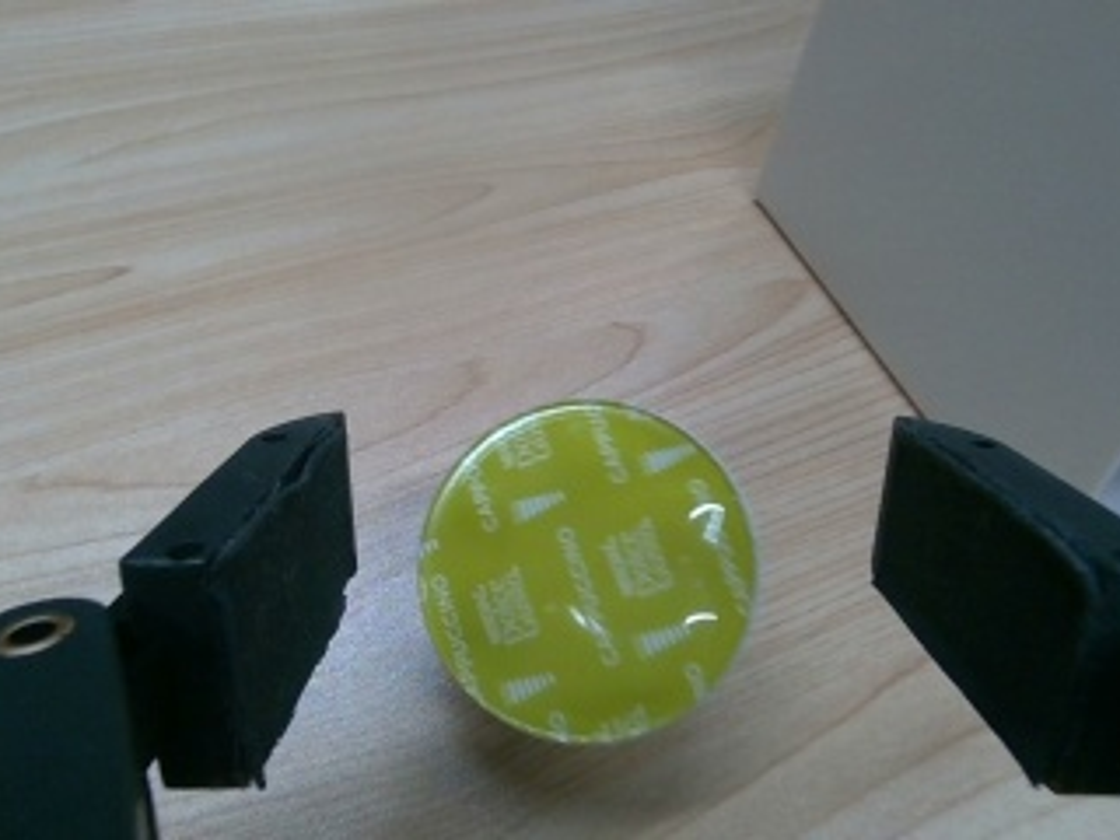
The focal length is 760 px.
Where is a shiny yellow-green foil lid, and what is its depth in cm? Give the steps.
Pixel: (589, 575)
Edge pixels: (468, 452), (708, 692)
Apparent size = sqrt((708 - 468)^2 + (692 - 452)^2) = 339 px
Physical size ≈ 5.2 cm
Distance from the camera = focal length * physical size / apparent size = 760 * 5.2 / 339 = 11.7 cm
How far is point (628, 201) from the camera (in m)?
0.220
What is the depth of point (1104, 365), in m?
0.136
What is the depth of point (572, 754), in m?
0.134
